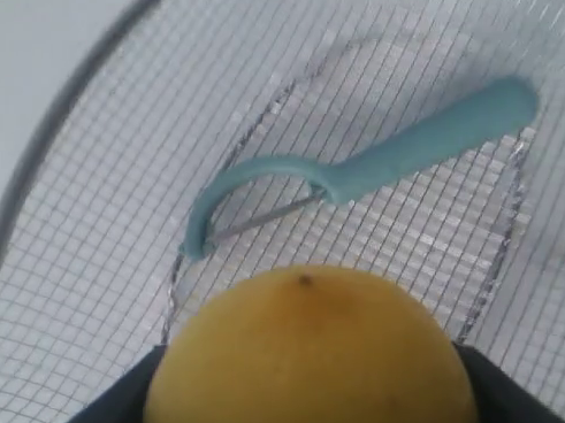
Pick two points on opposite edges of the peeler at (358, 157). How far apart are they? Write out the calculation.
Actual size ≈ 15.5 cm
Opposite edges: (187, 223), (535, 90)
Apparent size = √((535 - 187)² + (223 - 90)²) = 373 px
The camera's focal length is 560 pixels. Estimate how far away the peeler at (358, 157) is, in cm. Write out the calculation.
Distance from the camera = focal length · actual size / apparent size = 560 · 15.5 / 373 = 23.3 cm
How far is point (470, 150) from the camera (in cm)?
23.9
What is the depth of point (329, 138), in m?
0.27
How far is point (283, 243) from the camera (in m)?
0.26
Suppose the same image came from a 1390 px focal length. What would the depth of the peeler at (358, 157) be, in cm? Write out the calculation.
Distance from the camera = focal length · actual size / apparent size = 1390 · 15.5 / 373 = 57.8 cm
